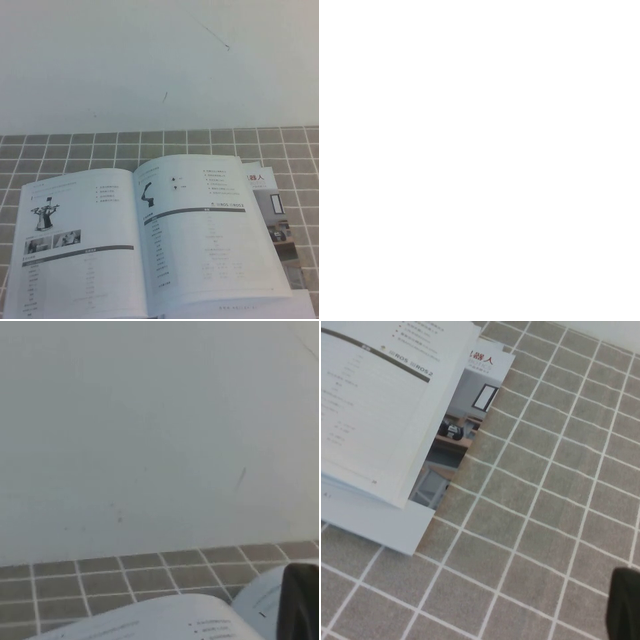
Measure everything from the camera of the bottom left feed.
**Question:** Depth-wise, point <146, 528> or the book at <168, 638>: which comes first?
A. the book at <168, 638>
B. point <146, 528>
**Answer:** A

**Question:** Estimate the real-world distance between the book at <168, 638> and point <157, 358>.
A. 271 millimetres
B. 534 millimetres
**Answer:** A

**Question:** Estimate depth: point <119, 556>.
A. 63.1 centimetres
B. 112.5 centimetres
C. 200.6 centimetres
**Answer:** A

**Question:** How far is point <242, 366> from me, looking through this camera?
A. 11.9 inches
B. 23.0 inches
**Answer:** B

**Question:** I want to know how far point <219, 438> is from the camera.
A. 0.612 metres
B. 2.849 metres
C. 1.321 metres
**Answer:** A

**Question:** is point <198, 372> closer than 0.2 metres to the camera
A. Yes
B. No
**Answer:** B

